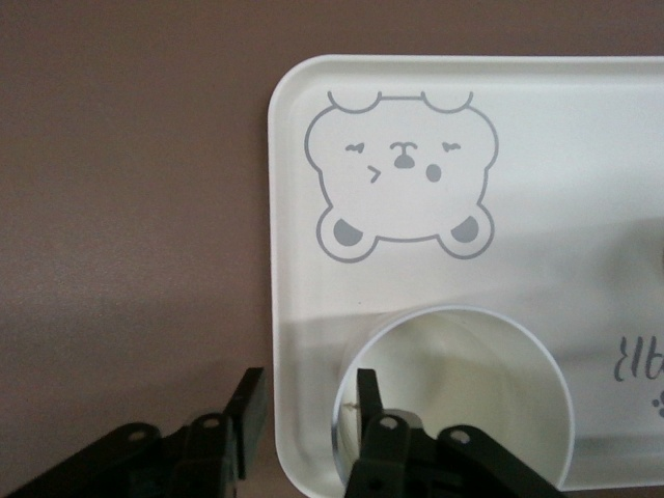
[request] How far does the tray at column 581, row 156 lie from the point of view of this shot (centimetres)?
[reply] Maybe 21.8 cm.
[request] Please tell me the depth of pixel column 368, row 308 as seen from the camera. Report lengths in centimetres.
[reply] Maybe 20.7 cm.
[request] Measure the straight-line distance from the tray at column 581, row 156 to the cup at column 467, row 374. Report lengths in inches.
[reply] It's about 5.3 in.
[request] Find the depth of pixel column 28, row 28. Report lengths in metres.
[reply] The camera is 0.207 m from pixel column 28, row 28.
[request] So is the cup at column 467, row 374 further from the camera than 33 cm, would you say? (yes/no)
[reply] No.
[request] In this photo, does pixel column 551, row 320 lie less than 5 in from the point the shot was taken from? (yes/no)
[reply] No.
